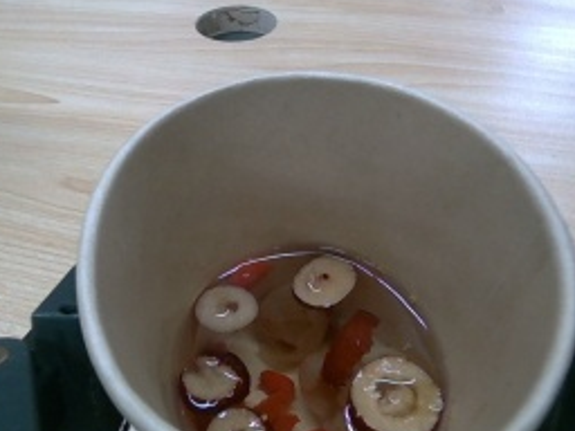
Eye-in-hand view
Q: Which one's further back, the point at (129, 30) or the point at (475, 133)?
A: The point at (129, 30).
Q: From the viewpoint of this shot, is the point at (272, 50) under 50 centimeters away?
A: Yes.
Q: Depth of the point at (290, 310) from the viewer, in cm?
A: 11.6 centimeters.
